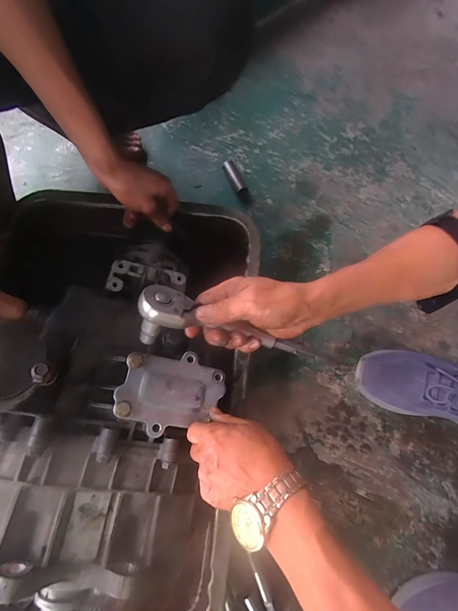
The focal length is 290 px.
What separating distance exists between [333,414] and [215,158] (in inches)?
22.68

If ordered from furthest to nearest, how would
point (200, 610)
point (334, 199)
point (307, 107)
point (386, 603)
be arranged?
point (307, 107) → point (334, 199) → point (200, 610) → point (386, 603)

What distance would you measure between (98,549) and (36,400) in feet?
0.535

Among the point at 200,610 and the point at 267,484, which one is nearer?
the point at 267,484

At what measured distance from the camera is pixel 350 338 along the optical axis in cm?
53.8

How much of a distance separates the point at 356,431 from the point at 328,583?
298 mm

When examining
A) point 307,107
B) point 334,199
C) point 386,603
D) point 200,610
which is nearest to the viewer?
point 386,603

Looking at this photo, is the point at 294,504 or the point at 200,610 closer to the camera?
the point at 294,504

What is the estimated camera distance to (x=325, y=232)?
0.610 m

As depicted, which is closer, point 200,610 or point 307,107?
point 200,610

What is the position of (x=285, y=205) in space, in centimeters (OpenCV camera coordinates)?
(12.0, -21.3, 62.9)

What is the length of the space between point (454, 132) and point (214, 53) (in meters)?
0.675

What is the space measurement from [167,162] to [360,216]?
0.440m

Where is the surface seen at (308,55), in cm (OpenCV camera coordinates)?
(20.7, -65.3, 76.9)

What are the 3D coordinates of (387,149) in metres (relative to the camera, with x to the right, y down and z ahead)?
(0.362, -0.356, 0.671)

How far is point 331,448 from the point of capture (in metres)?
0.480

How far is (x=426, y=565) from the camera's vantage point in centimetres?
42.4

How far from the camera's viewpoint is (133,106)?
45.9 centimetres

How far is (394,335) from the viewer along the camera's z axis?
21.21 inches

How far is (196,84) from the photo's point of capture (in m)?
0.402

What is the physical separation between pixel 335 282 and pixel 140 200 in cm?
27.2

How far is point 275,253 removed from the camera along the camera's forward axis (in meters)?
0.594

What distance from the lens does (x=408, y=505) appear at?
45.3 centimetres
